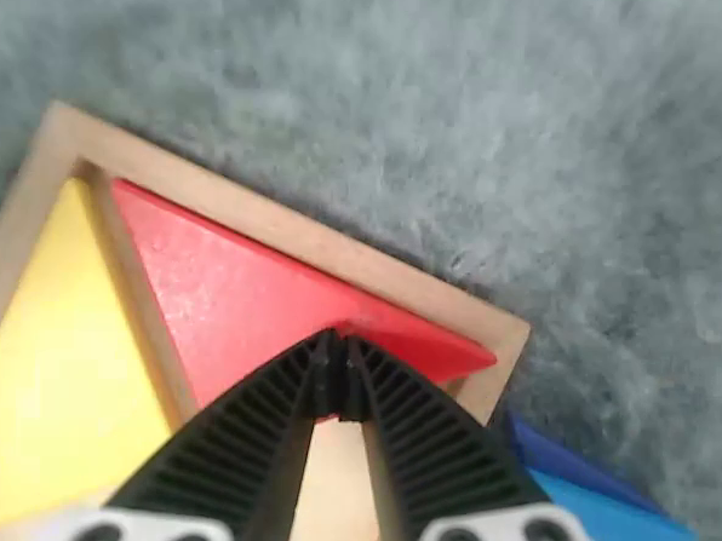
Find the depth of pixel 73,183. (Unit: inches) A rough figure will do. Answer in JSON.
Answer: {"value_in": 5}
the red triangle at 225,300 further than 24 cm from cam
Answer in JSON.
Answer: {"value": false}
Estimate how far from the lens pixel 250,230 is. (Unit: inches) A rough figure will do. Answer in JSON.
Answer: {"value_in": 5}
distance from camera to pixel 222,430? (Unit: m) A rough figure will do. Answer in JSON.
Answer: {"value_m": 0.09}
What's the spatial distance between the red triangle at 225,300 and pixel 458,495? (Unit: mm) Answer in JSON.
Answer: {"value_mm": 70}
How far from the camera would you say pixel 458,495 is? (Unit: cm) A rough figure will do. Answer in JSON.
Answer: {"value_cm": 8}
